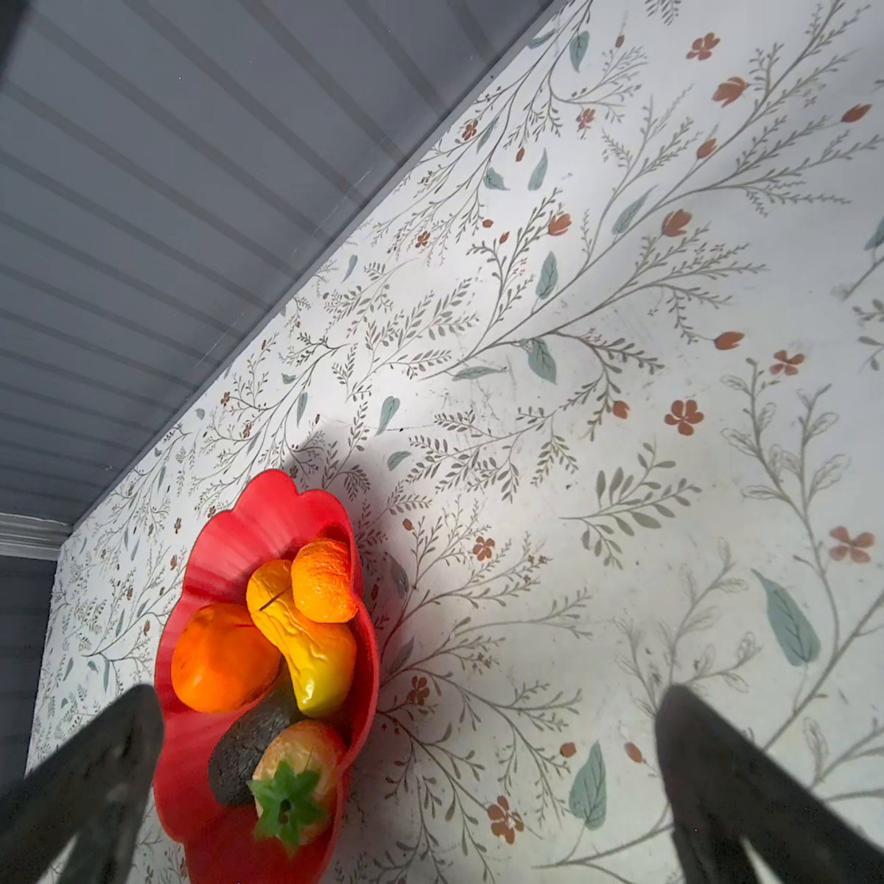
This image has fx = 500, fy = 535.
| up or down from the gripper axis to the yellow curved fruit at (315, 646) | down |
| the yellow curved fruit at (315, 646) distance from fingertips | 23.5 cm |
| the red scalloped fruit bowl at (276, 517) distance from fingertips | 31.6 cm |
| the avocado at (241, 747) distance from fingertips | 28.4 cm |
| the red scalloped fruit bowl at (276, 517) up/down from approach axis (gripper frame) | down by 14.6 cm |
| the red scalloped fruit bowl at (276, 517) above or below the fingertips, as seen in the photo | above |
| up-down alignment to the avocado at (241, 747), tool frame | down by 22.5 cm |
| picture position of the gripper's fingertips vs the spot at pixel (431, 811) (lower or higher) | higher |
